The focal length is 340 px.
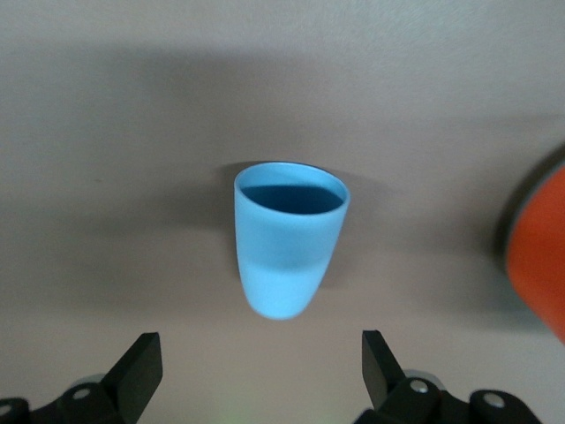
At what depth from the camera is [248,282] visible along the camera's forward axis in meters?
0.255

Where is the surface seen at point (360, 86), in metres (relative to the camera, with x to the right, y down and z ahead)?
(0.052, -0.087, 0.233)

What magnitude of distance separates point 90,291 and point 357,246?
0.841ft

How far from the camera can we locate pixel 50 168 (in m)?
0.268

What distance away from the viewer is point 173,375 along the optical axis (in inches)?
14.91

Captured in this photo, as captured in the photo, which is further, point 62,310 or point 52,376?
point 52,376

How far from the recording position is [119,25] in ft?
0.723

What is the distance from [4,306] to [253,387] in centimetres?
27.0

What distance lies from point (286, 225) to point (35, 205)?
0.734 feet

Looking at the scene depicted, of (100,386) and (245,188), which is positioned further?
(245,188)

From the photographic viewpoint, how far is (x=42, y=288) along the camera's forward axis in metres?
0.326

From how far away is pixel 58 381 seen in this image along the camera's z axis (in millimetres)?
390

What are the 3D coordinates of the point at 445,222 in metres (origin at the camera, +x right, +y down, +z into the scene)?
(0.131, 0.007, 0.278)

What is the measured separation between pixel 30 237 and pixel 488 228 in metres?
0.394

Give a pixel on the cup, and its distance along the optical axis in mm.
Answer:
(287, 238), 215 mm

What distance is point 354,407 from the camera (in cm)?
39.4

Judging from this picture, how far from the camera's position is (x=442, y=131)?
0.244 m

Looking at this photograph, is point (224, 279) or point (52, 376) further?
point (52, 376)
